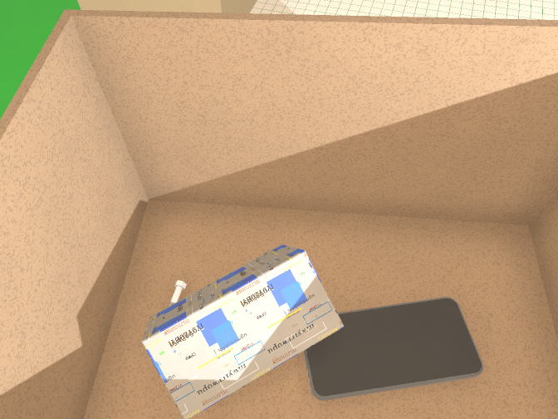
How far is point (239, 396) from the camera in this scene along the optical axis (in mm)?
370

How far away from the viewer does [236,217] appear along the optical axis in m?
0.47

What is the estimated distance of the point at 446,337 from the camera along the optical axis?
39.0cm

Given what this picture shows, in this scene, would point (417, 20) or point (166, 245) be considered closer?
point (417, 20)

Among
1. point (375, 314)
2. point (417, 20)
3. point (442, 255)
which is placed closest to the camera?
point (417, 20)

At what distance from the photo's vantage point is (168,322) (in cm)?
31.3

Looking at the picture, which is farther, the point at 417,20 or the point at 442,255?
the point at 442,255

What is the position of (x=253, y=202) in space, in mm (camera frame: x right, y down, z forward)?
(-27, -7, 468)

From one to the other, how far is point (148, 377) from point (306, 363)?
0.441 ft

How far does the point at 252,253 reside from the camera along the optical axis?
17.48 inches

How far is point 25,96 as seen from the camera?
256 mm

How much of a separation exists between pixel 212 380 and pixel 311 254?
0.17 m

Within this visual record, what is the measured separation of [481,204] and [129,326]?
34.5 cm

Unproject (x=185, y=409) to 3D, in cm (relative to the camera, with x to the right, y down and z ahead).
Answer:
(-6.3, 13.3, 30.0)

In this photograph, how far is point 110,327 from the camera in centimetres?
40.2

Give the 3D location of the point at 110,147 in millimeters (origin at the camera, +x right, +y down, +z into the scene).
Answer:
(-143, -52, 375)

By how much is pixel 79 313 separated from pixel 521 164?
37.6cm

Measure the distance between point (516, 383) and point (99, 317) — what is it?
0.35m

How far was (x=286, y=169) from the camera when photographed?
0.42 metres

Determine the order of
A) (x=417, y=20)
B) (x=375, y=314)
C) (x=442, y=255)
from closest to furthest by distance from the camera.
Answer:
(x=417, y=20) < (x=375, y=314) < (x=442, y=255)

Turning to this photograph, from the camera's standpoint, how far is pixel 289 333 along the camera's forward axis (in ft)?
1.03

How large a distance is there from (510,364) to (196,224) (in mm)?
308
